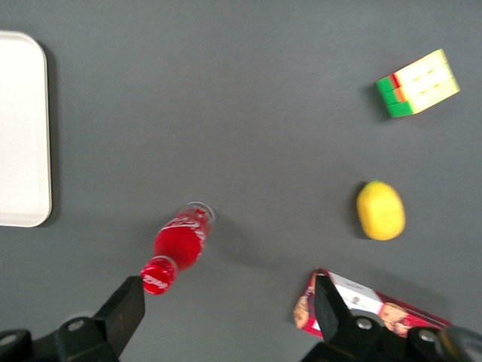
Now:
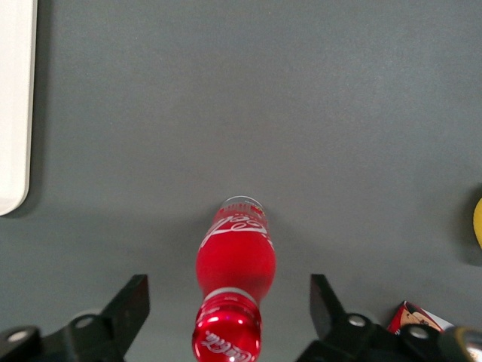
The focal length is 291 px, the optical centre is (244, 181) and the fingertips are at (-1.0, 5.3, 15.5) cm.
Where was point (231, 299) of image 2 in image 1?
[161, 261]
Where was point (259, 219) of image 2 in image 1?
[198, 218]
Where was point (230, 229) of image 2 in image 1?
[171, 226]
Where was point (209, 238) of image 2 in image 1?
[161, 231]
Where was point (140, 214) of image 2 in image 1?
[127, 217]
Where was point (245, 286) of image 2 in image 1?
[172, 256]
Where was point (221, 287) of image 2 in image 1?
[159, 255]
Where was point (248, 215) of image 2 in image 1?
[189, 216]
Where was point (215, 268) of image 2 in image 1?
[158, 247]
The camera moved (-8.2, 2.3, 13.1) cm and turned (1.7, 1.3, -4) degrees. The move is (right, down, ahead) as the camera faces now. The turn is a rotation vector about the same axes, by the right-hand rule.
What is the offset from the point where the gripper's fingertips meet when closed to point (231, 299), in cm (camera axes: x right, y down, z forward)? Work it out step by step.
Same point in image 1: (161, 261)
Lens distortion: small
Without the rotation = (161, 261) rotated by (-1.7, -1.3, 4) degrees = (147, 265)
Disparity in x = 147 - 231 = -84 px
Pixels from centre = 147 - 244 = -97 px
Depth = (focal length * move right - pixels from centre * move ahead) / disparity = (291 * (-8.2) - (-97) * 13.1) / (-84) = (-2386.2 - (-1270.7)) / (-84) = -1115.5 / (-84) = 13.3 cm
Right of the camera = (x - centre x) * depth / focal length = (231 - 244) * 13.3 / 291 = -0.6 cm
Down from the camera = (y - centre y) * depth / focal length = (299 - 181) * 13.3 / 291 = 5.4 cm
From the fingertips = (right, down, depth) - fingertips = (-0.6, 5.4, 13.3) - (-1.0, 5.3, 15.5) = (0.4, 0.1, -2.2) cm
If I closed now, would that point be between the fingertips? yes
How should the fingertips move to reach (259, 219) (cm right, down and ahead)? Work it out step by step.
Same point in image 1: (198, 218)
Lens distortion: small
Without the rotation = (198, 218) rotated by (-1.7, -1.3, 4) degrees = (188, 223)
Disparity in x = 188 - 259 = -71 px
Pixels from centre = 188 - 244 = -56 px
Depth = (focal length * move right - pixels from centre * move ahead) / disparity = (291 * (-8.2) - (-56) * 13.1) / (-71) = (-2386.2 - (-733.6)) / (-71) = -1652.6 / (-71) = 23.3 cm
Right of the camera = (x - centre x) * depth / focal length = (259 - 244) * 23.3 / 291 = 1.2 cm
Down from the camera = (y - centre y) * depth / focal length = (219 - 181) * 23.3 / 291 = 3.0 cm
From the fingertips = (right, down, depth) - fingertips = (1.2, 3.0, 23.3) - (-1.0, 5.3, 15.5) = (2.2, -2.3, 7.8) cm
If I closed now, would that point be between the fingertips? no
